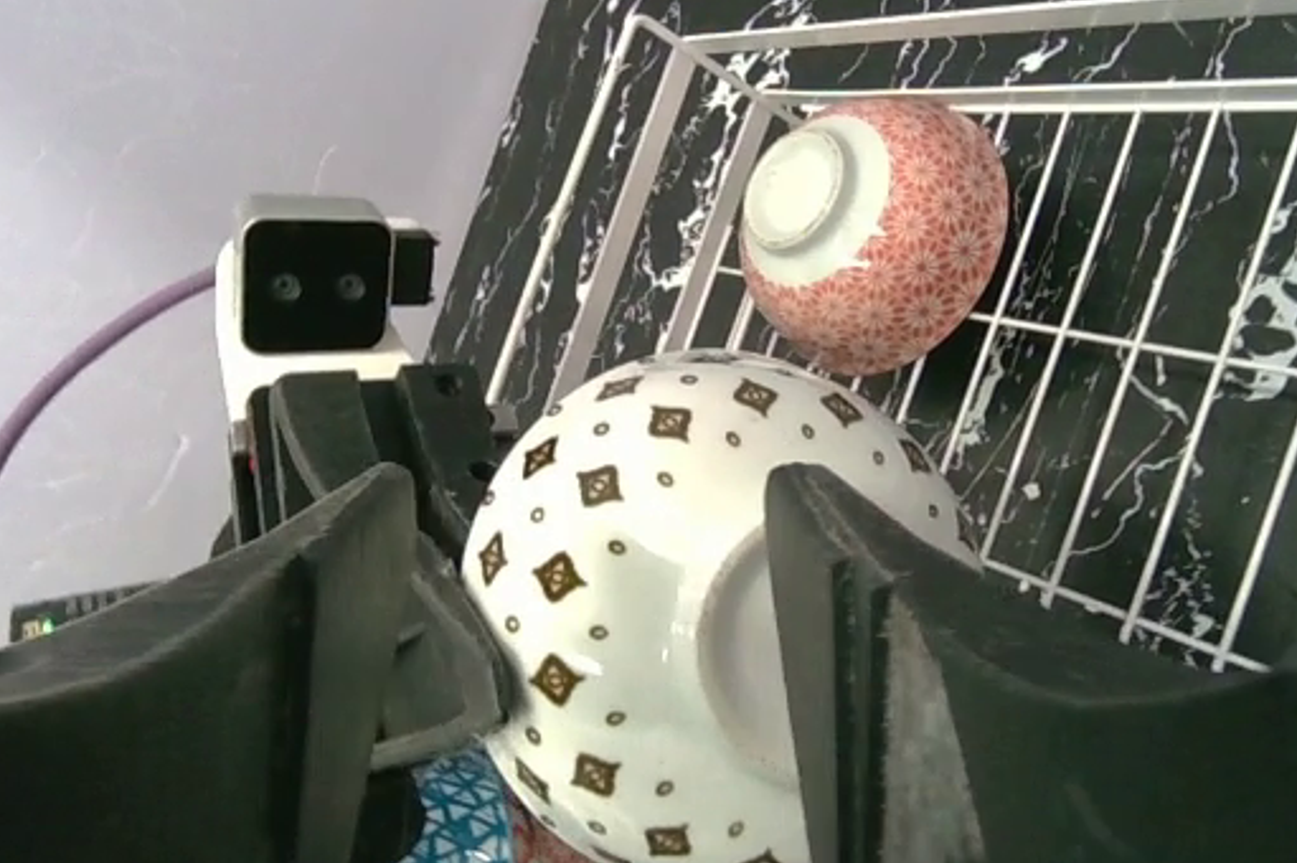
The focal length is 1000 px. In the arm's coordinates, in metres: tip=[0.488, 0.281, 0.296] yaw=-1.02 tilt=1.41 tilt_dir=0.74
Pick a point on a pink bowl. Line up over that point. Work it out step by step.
Pink bowl: at (887, 244)
Going straight down, the gripper lands at: (1245, 661)
Gap right in the picture ≈ -0.054 m
Gap up in the picture ≈ 0.143 m
Picture right, in the arm's axes = (cos(yaw), sin(yaw)) = (cos(-1.02), sin(-1.02)) = (0.523, -0.852)
Picture up, in the arm's axes = (-sin(yaw), cos(yaw)) = (0.852, 0.523)
Move = gap right × picture right + gap up × picture up = -0.054 × (0.523, -0.852) + 0.143 × (0.852, 0.523) = (0.094, 0.121) m
Goal = tip + move = (0.488, 0.281) + (0.094, 0.121) = (0.582, 0.402) m
Length of the move = √(0.094² + 0.121²) = 0.153 m
Lined up to begin with (within 0.02 m)? 0.153 ≥ 0.02, so no
